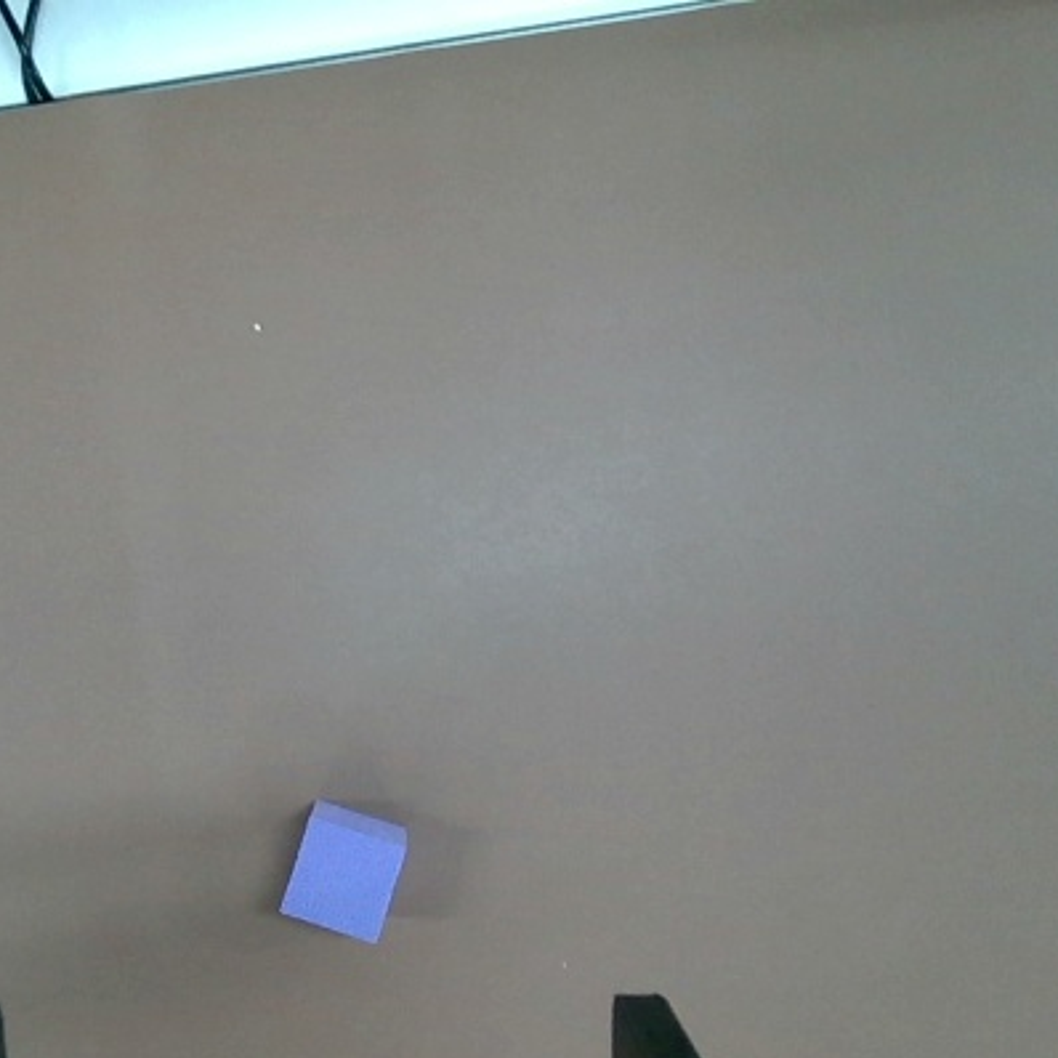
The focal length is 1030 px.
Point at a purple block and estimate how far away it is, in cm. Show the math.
Position in the image: (352, 857)
Opposite edges: (328, 929), (364, 815)
Size in the image = √((364 − 328)² + (929 − 815)²) = 120 px
Physical size ≈ 6.9 cm
Distance from the camera = focal length × physical size / size in the image = 1030 × 6.9 / 120 = 59.2 cm
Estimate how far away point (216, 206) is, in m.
0.651
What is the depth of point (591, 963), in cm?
65.3
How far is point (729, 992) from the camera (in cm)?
65.2
